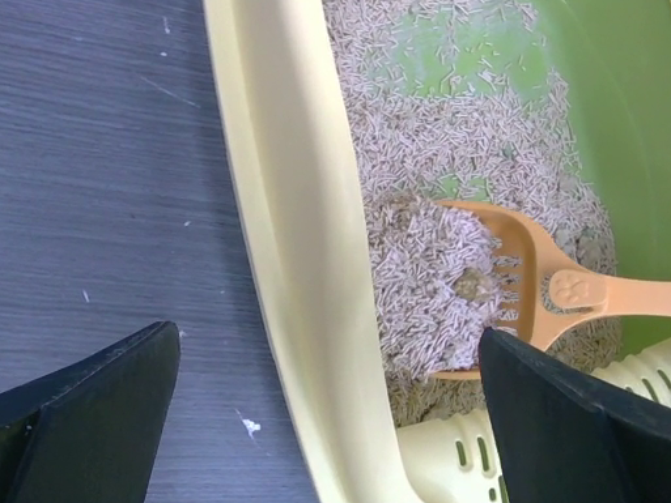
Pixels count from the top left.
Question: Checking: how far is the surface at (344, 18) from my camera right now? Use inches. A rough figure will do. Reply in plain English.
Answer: The z-distance from the camera to the surface at (344, 18) is 13 inches.

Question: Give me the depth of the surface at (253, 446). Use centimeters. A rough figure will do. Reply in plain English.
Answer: From the viewpoint of this photo, the surface at (253, 446) is 30 centimeters away.

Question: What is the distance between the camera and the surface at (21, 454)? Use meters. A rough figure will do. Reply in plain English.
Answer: The camera is separated from the surface at (21, 454) by 0.07 meters.

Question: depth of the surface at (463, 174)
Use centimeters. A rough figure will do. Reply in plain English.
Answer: Along the camera's viewing axis, the surface at (463, 174) is 34 centimeters out.

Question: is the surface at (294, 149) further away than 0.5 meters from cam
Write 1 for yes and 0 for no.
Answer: 0

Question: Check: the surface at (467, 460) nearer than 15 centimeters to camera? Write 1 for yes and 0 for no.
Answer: 0

